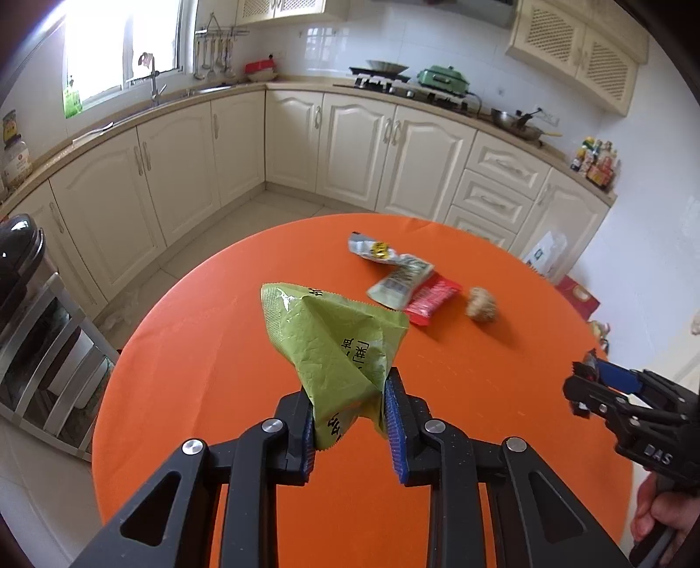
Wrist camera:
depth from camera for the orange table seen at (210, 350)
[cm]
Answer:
About 19.7 cm
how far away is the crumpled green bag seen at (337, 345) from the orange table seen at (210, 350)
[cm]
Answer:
About 14.5 cm
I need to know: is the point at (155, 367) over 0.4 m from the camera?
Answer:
No
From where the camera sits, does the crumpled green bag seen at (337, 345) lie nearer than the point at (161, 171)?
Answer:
Yes
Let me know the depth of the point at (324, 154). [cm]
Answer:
About 138.2 cm
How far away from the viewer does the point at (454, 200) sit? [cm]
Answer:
About 127.9 cm
